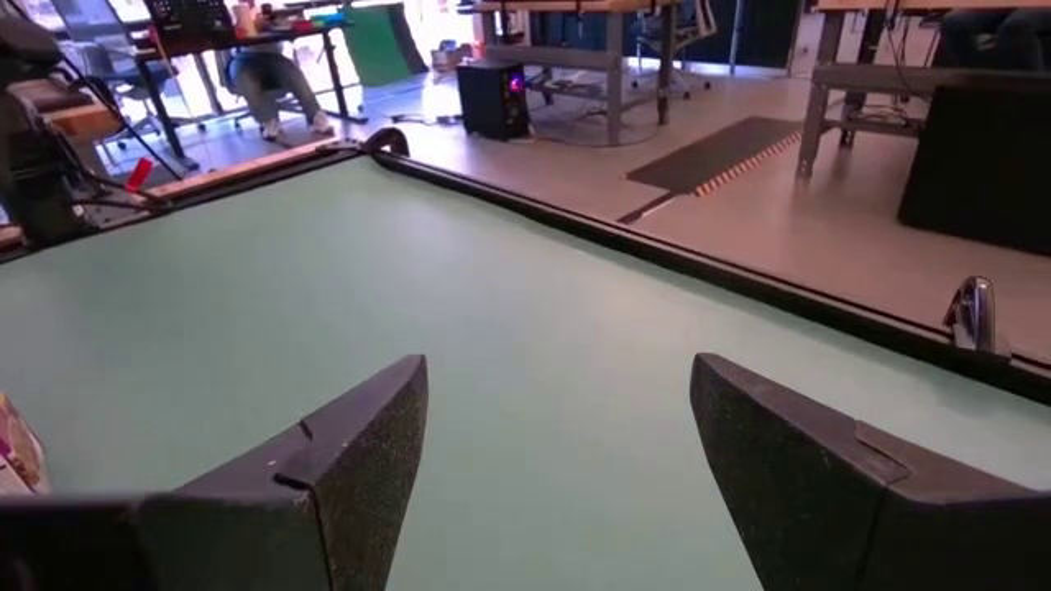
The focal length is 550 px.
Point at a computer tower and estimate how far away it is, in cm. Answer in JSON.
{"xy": [495, 107], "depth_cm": 326.1}
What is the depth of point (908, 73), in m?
1.972
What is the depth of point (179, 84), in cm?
322.2
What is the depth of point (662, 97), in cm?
359.9
